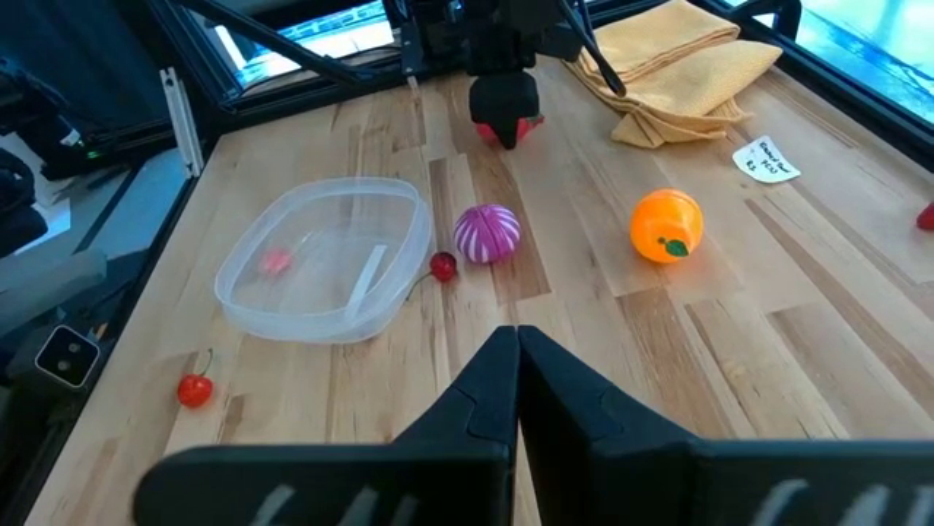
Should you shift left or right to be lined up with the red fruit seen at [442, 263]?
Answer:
Left.
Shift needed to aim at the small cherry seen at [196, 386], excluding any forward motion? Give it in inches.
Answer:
Left 8.9in; down 6.3in.
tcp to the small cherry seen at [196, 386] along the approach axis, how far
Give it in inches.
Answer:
8.4in.
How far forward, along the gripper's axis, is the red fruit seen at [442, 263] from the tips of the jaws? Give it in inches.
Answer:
11.2in.
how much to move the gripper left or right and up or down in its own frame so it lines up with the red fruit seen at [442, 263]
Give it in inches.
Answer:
Left 1.5in; down 3.4in.
